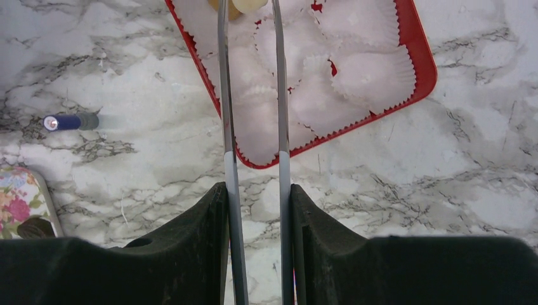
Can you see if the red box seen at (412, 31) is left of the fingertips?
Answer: No
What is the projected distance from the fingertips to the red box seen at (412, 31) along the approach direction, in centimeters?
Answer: 15.2
